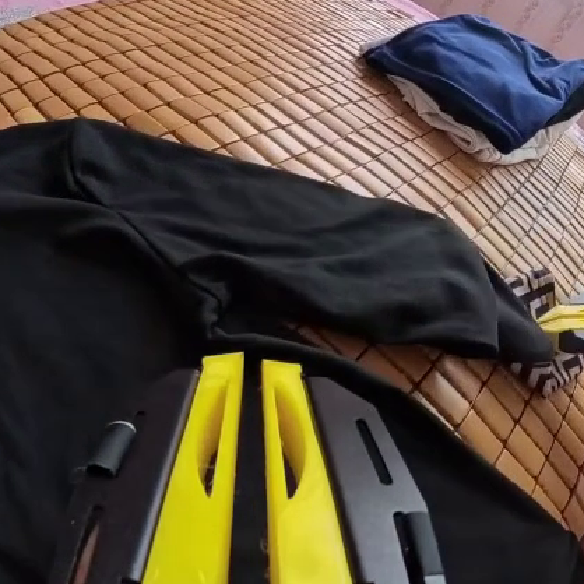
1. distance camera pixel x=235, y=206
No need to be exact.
Maybe 31 centimetres.
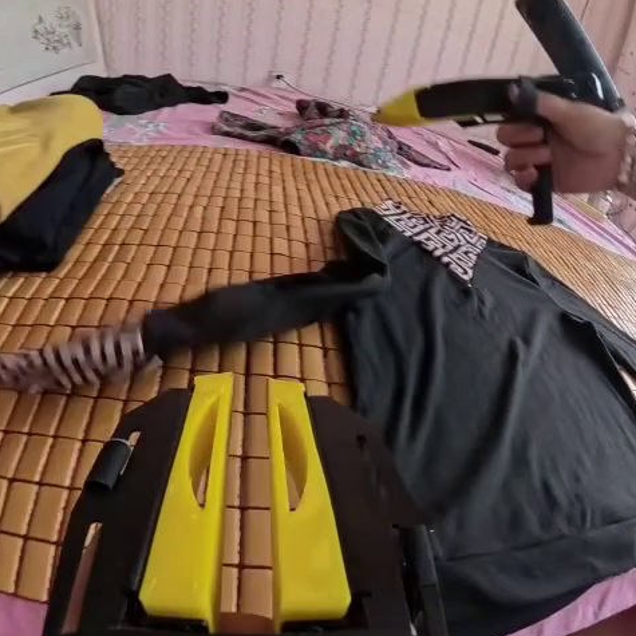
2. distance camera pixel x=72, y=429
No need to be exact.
Maybe 26 centimetres.
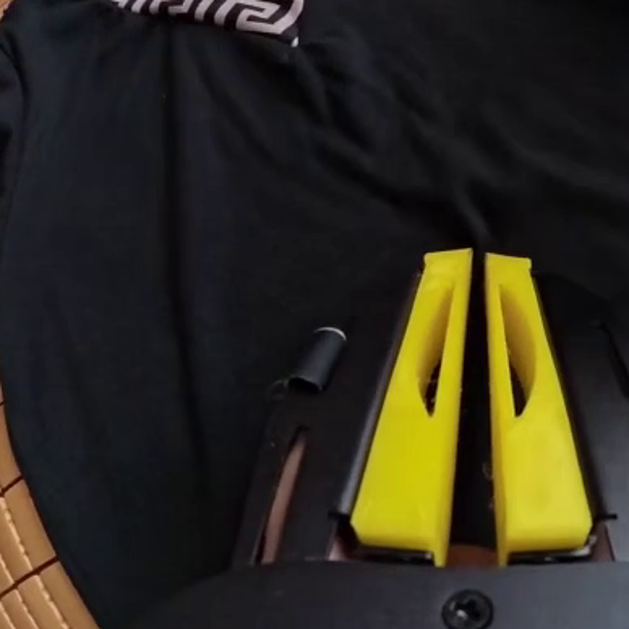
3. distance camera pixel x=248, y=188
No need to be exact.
Maybe 22 centimetres.
